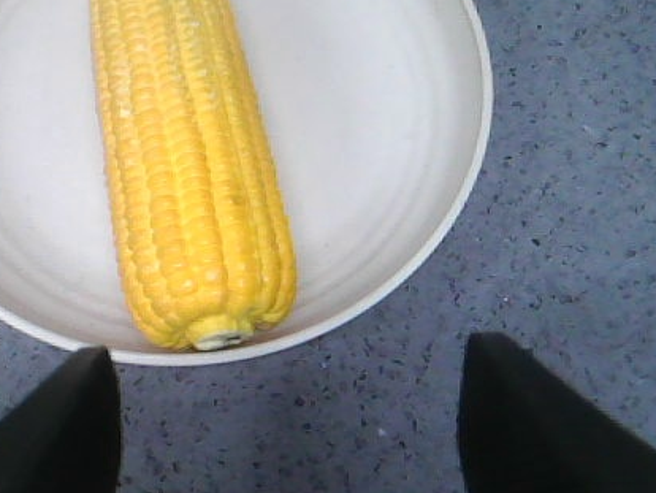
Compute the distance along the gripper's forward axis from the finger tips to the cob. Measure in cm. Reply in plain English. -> The approach-axis offset between the TCP and the cob is 7.9 centimeters.
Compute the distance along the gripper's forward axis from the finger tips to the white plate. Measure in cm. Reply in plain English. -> The approach-axis offset between the TCP and the white plate is 18.3 centimeters.
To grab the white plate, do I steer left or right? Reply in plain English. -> Measured against the claw, the white plate lies right.
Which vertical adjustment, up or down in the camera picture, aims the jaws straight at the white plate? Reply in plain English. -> To face the white plate head-on, the arm should shift in its camera frame up.
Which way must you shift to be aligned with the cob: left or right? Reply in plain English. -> Horizontally, the cob is offset from the gripper to the left.
